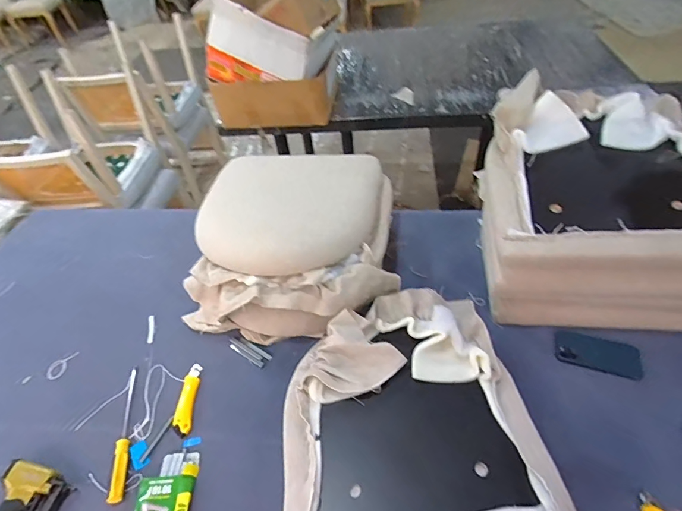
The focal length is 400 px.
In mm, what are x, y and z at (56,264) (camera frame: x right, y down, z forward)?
(-899, 29, 1267)

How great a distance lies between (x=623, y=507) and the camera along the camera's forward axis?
0.67 m

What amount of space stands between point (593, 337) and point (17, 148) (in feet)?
9.32

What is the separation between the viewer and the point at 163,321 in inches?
41.51

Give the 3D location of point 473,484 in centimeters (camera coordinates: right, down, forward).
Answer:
(22.3, 38.6, 67.5)

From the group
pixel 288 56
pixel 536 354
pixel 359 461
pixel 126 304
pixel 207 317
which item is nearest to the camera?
pixel 359 461

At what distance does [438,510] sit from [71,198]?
1.90 m

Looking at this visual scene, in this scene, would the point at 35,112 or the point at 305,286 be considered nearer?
the point at 305,286

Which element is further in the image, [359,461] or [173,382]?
[173,382]

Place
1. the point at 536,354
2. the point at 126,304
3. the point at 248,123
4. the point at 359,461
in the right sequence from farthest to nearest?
the point at 248,123 → the point at 126,304 → the point at 536,354 → the point at 359,461

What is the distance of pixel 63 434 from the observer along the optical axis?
0.85m

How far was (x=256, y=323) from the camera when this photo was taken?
99.0cm

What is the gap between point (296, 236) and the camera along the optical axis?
0.90 m

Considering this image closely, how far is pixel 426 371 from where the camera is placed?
2.638 feet

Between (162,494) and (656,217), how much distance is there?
1.14 m

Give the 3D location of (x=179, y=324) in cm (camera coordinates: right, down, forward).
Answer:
(-41.8, 18.0, 103.8)

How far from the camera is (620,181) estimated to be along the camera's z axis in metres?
0.83

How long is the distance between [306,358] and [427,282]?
1.261 feet

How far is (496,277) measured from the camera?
0.84 meters

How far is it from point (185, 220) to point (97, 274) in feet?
1.00

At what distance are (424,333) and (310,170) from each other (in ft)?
1.64

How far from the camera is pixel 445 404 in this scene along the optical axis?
2.534 feet

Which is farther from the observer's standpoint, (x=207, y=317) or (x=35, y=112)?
(x=35, y=112)
